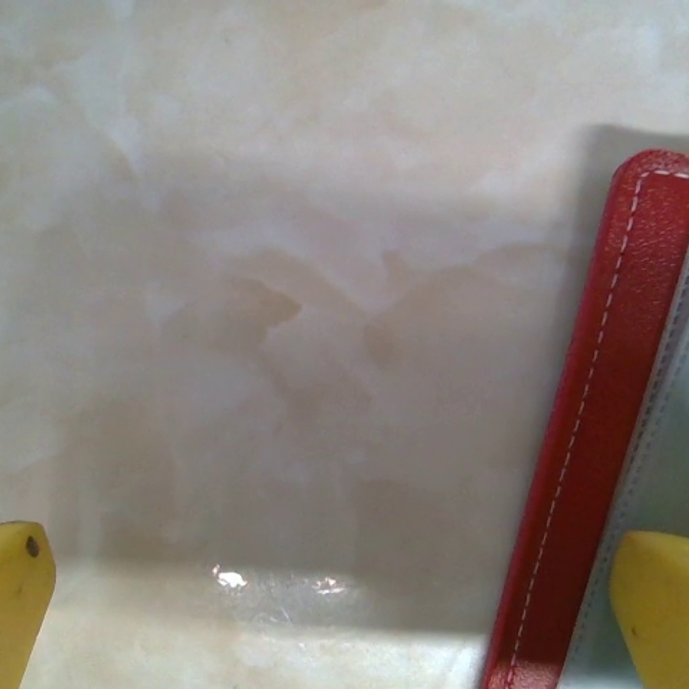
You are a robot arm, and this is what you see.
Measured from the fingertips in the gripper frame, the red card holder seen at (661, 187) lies 49 millimetres right, 57 millimetres up and 16 millimetres forward.
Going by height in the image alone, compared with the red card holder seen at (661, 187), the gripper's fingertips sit lower.
